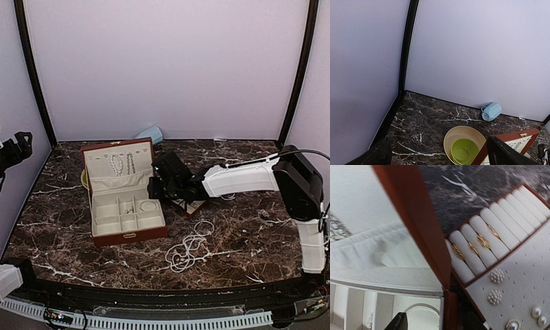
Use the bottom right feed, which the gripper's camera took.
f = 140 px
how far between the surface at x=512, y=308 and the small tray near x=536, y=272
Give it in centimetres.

In the real scene, the surface at x=512, y=308 and the small tray near x=536, y=272 are separated by 4.4 cm, point to point.

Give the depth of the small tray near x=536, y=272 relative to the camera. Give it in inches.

The small tray near x=536, y=272 appears at a camera distance of 4.7 in.

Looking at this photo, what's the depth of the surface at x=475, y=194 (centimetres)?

The range from the camera to the surface at x=475, y=194 is 19.7 cm.

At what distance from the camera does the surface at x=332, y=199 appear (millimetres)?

Seen from the camera, the surface at x=332, y=199 lies at a depth of 59 mm.

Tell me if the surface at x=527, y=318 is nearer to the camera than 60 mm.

Nope

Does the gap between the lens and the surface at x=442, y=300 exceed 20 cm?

Nope

